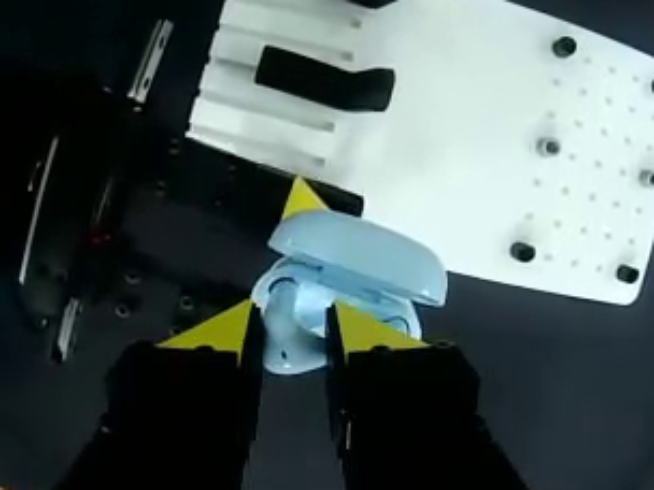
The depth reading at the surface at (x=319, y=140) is 24.0 cm.
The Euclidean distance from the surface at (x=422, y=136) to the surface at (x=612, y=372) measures 21.4 cm.
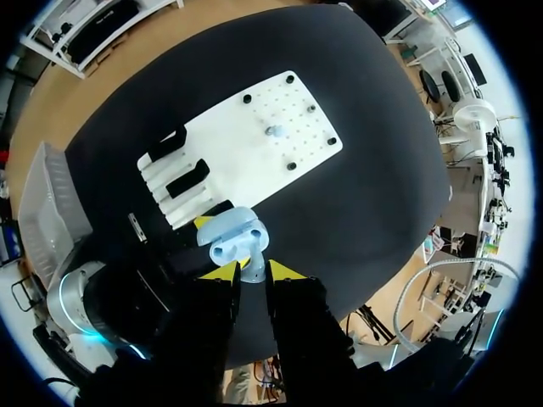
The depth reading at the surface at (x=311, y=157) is 26.2 cm.
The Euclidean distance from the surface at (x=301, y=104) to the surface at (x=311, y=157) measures 8.8 cm.
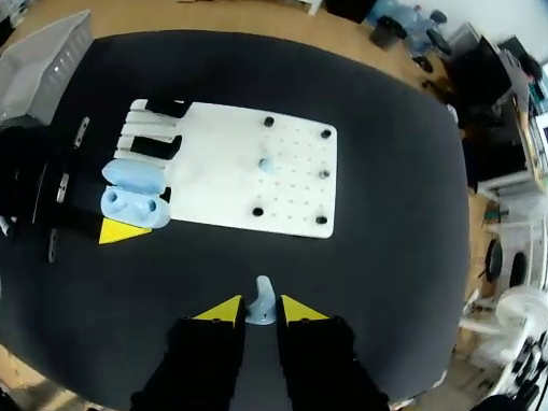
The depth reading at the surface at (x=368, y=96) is 34.6 cm.
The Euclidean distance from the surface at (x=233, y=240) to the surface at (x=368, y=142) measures 25.0 cm.
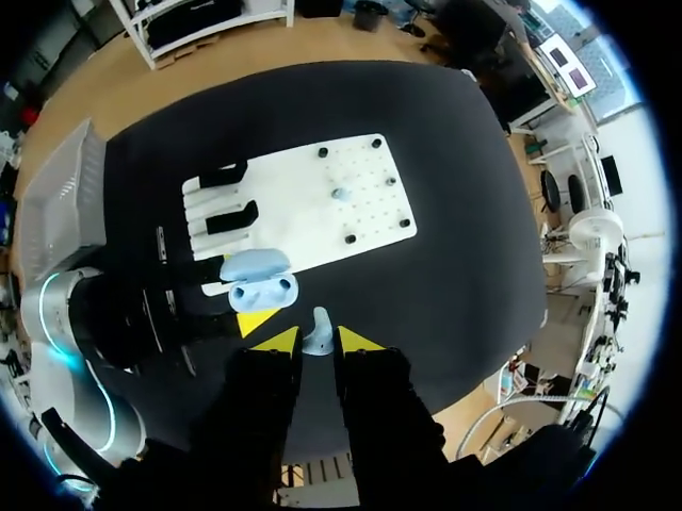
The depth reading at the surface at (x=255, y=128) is 28.1 cm.
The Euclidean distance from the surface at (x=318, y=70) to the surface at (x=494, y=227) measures 42.3 cm.
